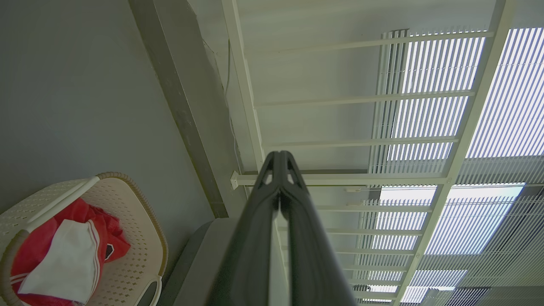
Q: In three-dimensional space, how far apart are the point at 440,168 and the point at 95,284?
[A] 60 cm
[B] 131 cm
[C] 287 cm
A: B
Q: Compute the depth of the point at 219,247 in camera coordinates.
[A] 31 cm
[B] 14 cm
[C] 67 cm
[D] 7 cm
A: C
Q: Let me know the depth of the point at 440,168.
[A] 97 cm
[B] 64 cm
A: A
